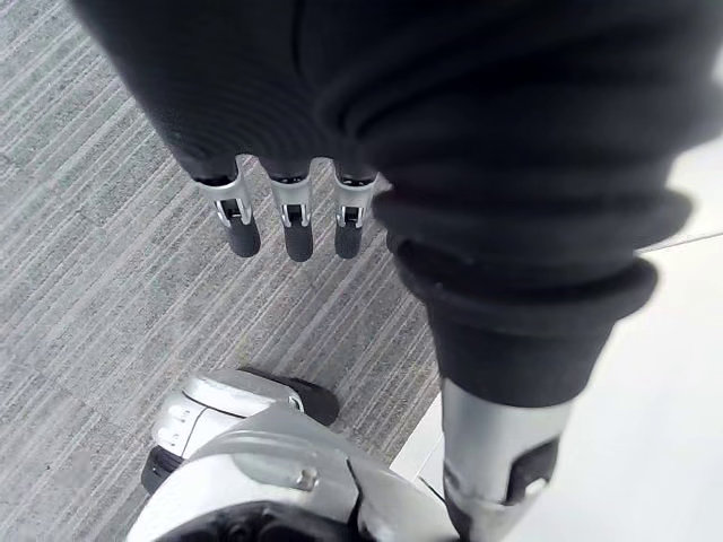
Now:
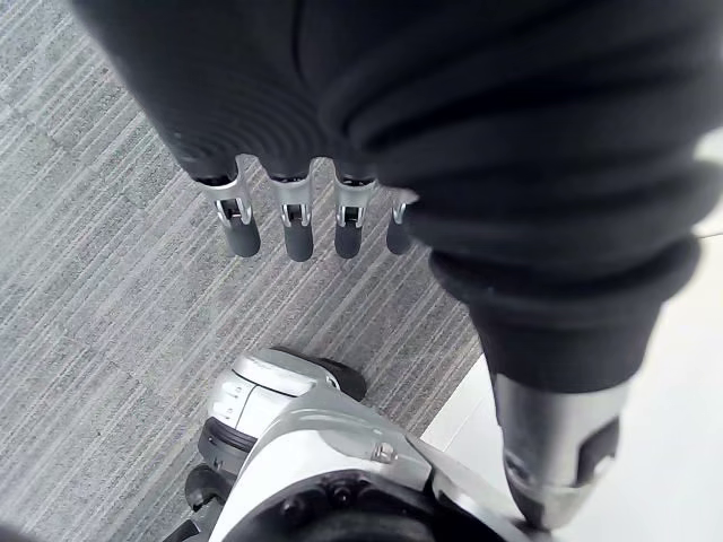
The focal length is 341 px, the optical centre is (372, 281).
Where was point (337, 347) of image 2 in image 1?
[308, 365]
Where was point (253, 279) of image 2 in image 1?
[219, 297]
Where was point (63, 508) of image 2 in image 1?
out of view
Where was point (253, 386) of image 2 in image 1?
[203, 409]
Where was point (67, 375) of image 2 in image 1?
[13, 404]
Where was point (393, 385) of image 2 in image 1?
[367, 404]
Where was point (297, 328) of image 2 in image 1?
[266, 347]
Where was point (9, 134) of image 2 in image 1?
out of view
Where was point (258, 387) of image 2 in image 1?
[208, 410]
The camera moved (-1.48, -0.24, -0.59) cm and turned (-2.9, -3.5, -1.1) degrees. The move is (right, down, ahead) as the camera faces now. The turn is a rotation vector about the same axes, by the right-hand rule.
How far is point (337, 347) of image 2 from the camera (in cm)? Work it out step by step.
Match in image 1: (308, 365)
Lens distortion: small
Without the rotation = (308, 365) rotated by (2.9, 3.5, 1.1) degrees = (329, 345)
Parallax in x = 329 − 337 = -8 px, too small to triangulate
Depth by eye ≈ 58.7 cm
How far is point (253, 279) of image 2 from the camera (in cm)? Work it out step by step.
Match in image 1: (219, 297)
Lens distortion: small
Without the rotation = (219, 297) rotated by (2.9, 3.5, 1.1) degrees = (243, 277)
Parallax in x = 243 − 253 = -10 px
Pixels from centre = 243 − 372 = -129 px
Depth = (focal length × move right − pixels from centre × move ahead) ÷ parallax = (341 × (-1.48) − (-129) × (-0.59)) ÷ (-10) = (-504.68 − 76.11) ÷ (-10) = -580.79 ÷ (-10) = 58.1 cm
